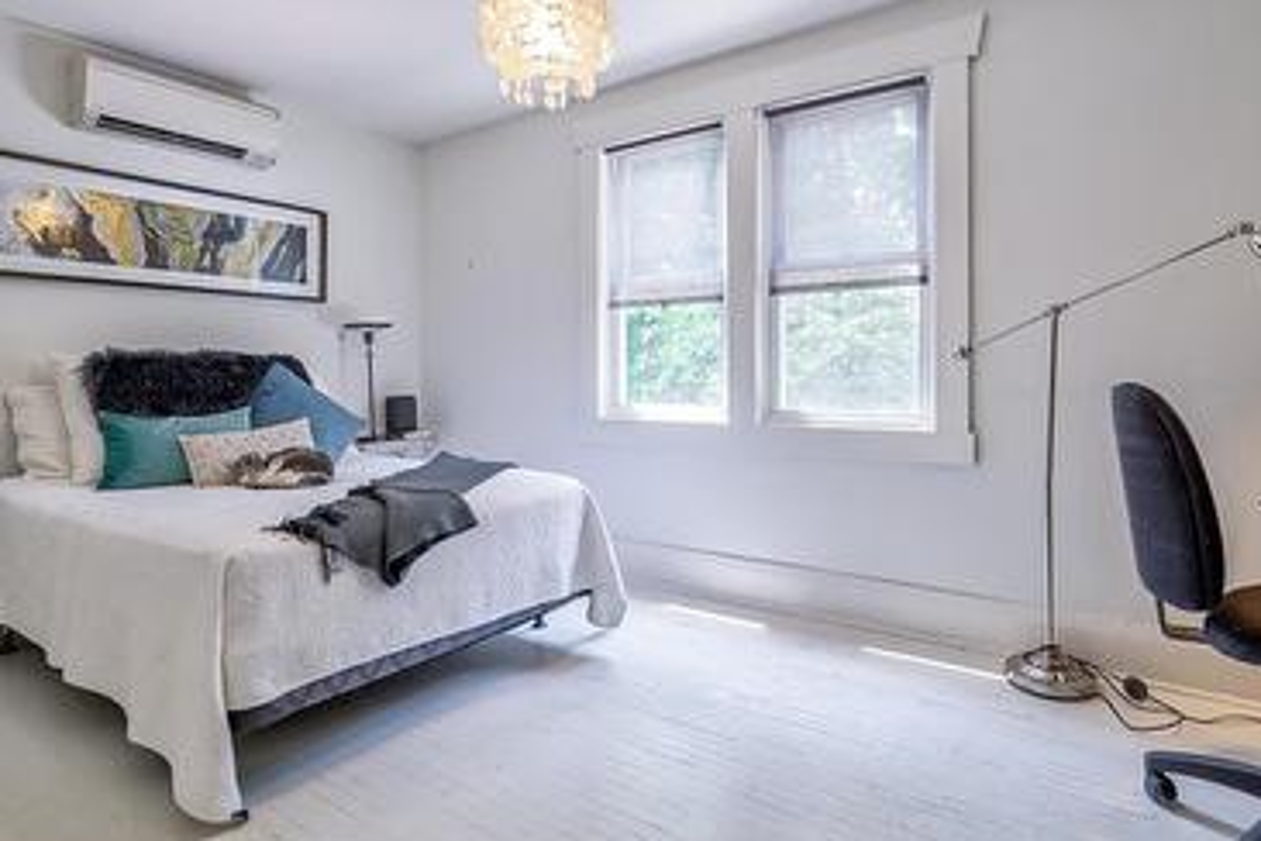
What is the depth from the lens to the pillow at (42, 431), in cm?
287.3
